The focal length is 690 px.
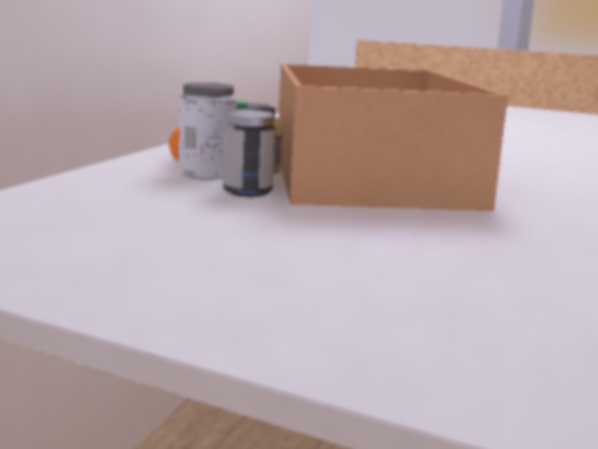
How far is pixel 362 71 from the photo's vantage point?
1.325 meters

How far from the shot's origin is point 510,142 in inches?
62.35

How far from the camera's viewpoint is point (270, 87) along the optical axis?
2.229 m

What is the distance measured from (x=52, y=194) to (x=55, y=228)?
0.513 ft

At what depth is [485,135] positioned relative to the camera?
3.215 ft

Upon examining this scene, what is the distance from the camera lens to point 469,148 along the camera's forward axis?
3.227 ft

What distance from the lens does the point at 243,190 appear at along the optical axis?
100.3 centimetres

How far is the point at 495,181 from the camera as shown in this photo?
100.2 cm

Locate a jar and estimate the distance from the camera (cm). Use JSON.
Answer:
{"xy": [204, 128], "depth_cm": 106.6}

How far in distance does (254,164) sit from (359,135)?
156mm

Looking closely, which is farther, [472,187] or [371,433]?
[472,187]

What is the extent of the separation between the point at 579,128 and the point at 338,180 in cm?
113.3

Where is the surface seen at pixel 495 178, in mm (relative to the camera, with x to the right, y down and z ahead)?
(285, -69, 1001)

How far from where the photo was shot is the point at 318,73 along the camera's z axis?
132.0 cm

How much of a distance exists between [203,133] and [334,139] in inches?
8.94

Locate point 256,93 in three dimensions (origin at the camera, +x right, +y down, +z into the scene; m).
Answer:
(-0.133, -0.417, 2.138)
